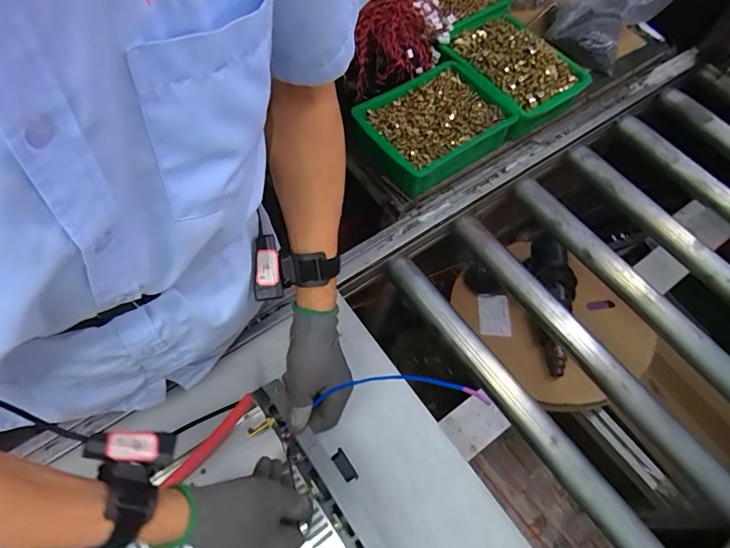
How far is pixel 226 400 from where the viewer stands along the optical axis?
631 mm

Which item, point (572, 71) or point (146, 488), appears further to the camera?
point (572, 71)

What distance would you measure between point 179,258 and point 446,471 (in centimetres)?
44.0

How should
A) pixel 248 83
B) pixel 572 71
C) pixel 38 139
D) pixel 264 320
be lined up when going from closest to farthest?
pixel 38 139 → pixel 248 83 → pixel 264 320 → pixel 572 71

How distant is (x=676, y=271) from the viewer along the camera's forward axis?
3.478 ft

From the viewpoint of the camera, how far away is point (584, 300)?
0.945 m

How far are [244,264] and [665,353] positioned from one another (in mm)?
1074

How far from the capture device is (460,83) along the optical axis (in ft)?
2.733

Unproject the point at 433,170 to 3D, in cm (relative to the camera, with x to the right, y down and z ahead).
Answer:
(11.0, -16.7, 75.3)

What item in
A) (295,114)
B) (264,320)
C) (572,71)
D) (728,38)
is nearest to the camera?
(295,114)

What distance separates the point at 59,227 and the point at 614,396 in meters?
0.728

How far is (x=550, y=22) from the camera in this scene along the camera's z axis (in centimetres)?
100.8

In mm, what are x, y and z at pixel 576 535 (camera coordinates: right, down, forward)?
(430, 530, 950)

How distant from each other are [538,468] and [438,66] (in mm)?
844

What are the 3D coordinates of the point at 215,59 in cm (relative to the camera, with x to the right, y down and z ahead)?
(-8.1, -11.6, 25.4)

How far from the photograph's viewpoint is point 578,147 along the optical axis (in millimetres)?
891

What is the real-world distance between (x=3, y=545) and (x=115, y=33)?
0.308 m

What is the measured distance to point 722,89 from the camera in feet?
3.182

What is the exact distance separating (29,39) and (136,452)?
1.059 ft

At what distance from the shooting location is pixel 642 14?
0.889m

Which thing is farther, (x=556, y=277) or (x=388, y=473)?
(x=556, y=277)

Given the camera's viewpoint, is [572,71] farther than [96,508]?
Yes

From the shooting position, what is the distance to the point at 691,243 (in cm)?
79.6
